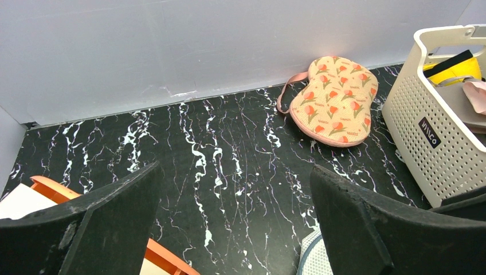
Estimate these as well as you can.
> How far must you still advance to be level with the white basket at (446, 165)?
about 5.7 in
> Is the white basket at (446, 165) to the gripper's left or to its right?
right
